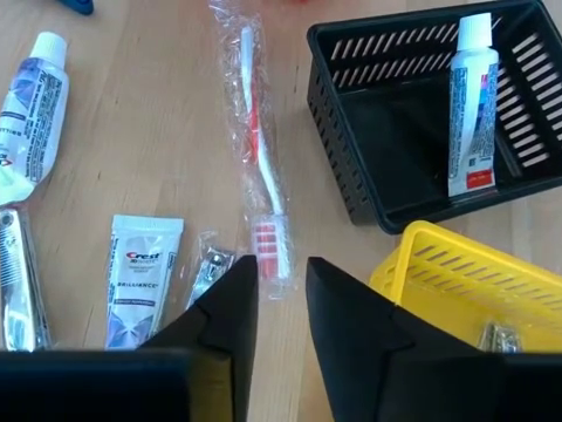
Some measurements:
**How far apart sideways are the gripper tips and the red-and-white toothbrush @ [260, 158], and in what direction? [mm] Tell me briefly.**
5 millimeters left to line up with the red-and-white toothbrush @ [260, 158].

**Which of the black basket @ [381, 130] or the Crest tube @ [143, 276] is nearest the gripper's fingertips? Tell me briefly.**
Nearer: the Crest tube

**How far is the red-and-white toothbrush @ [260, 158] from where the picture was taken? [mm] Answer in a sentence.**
I'd say 223 millimeters.

